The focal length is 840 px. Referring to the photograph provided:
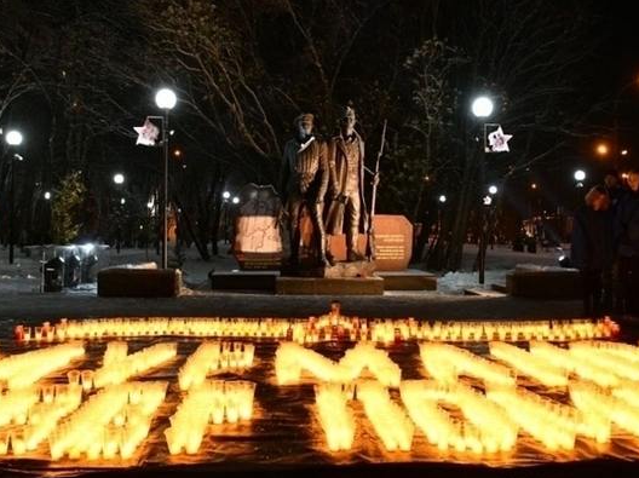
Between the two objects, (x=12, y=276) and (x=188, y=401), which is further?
(x=12, y=276)

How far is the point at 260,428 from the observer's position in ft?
16.4

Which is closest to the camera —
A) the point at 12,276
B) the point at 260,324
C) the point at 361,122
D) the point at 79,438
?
the point at 79,438

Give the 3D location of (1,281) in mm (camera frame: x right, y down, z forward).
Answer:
(-6831, 907, 18357)

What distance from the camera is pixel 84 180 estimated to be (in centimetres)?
3420

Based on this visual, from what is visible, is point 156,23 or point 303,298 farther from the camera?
point 156,23

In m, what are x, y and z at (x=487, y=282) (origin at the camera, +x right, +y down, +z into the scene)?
(3.84, 1.00, 19.18)

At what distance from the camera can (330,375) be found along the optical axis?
21.5ft

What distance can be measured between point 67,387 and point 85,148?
28.9 metres

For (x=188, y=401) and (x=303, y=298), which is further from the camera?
(x=303, y=298)

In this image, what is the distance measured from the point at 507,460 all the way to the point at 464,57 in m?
22.7

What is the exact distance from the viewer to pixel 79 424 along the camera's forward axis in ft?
15.3

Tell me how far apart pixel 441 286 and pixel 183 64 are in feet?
32.8

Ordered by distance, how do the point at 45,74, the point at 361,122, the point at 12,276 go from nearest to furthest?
1. the point at 12,276
2. the point at 361,122
3. the point at 45,74

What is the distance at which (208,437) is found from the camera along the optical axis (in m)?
4.80

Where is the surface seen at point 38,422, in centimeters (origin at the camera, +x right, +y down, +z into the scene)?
(-157, 103, 479)

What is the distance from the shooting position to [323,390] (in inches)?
210

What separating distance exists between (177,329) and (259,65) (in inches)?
639

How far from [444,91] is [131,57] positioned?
9.19 m

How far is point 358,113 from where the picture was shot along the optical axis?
81.8 ft

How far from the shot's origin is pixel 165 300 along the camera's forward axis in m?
13.2

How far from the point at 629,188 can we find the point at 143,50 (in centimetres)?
1680

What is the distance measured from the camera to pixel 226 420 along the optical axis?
5.17 meters
